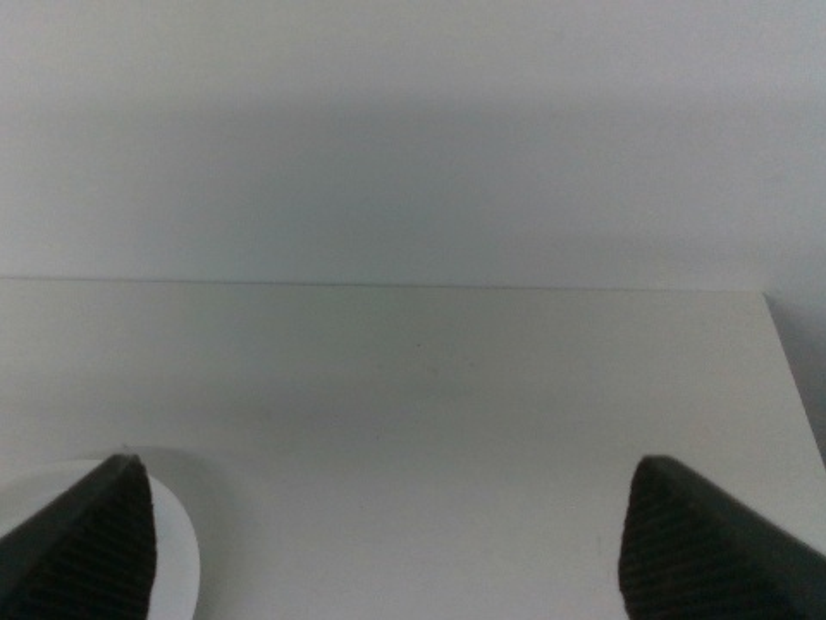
sideways move to the pale bowl at (19, 543) (cm):
left: 4
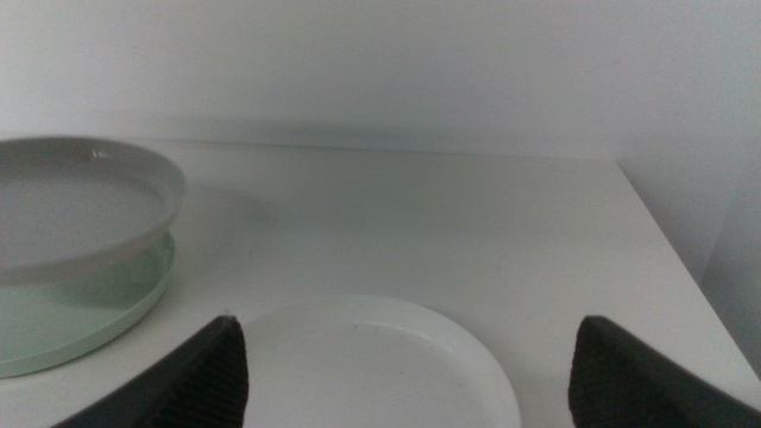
sideways move to the green bowl at (71, 309) (cm):
left: 22
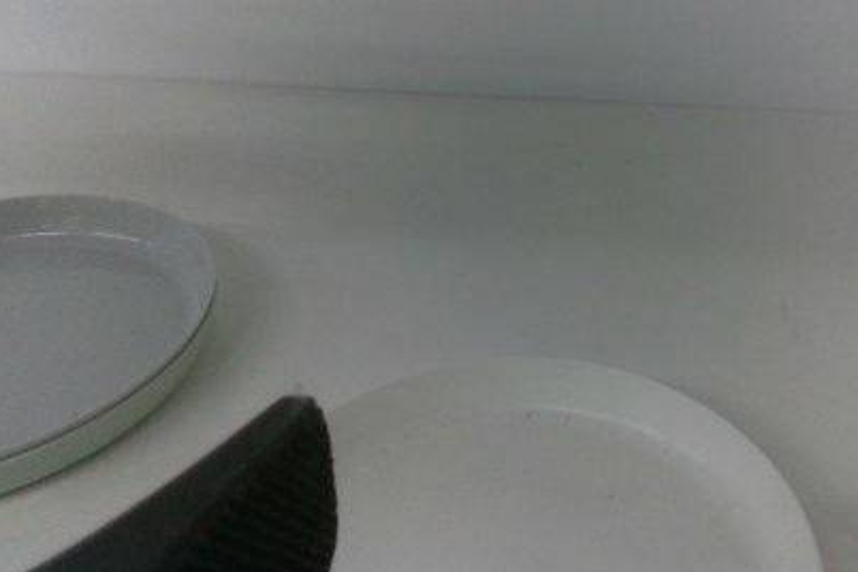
sideways move to the grey bowl at (20, 331) (cm):
left: 24
